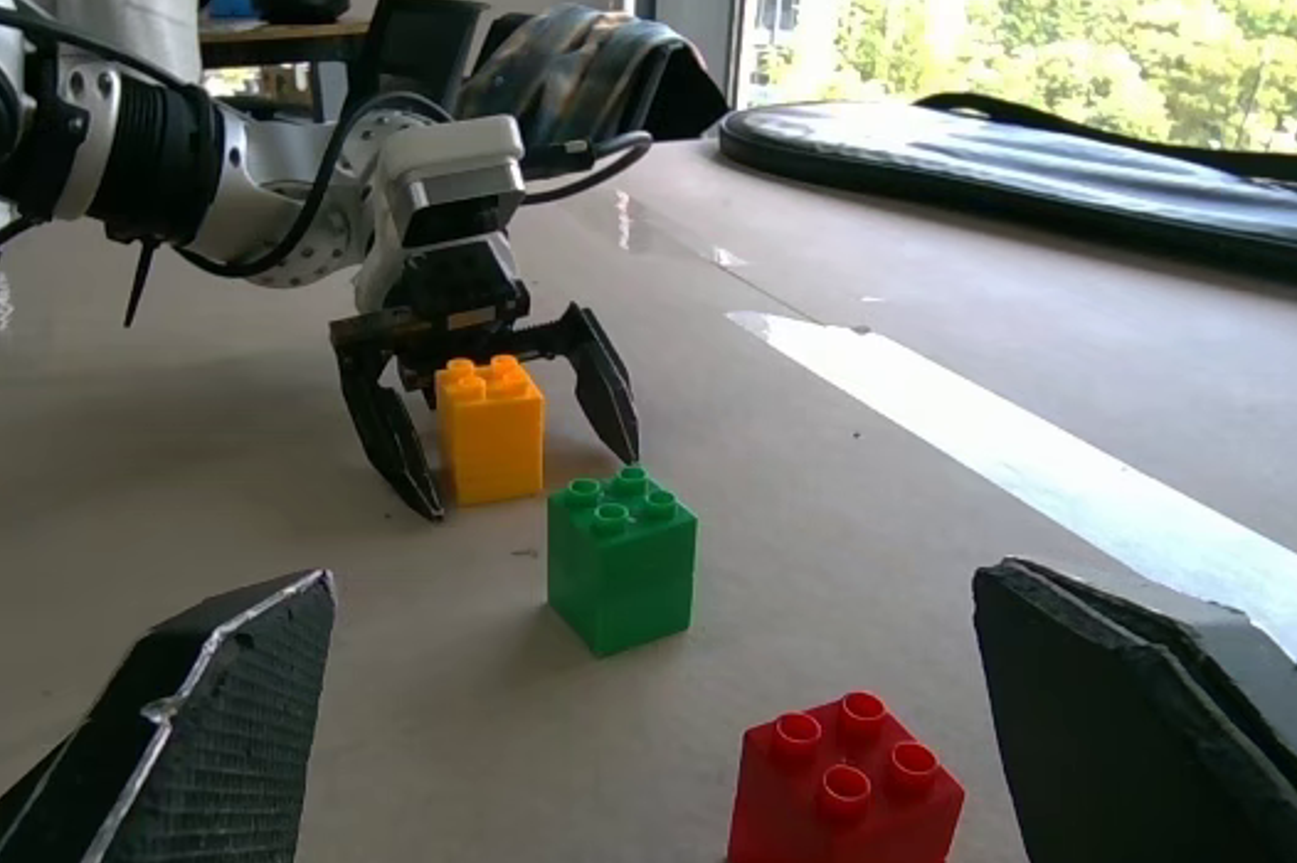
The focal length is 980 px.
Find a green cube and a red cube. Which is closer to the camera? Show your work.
Green cube: at (625, 558), depth ≈ 26.4 cm
Red cube: at (842, 822), depth ≈ 17.8 cm
Comparison: 17.8 < 26.4
Closer: red cube
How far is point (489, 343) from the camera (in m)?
0.370
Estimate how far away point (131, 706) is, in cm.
7.0
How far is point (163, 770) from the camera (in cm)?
6.5
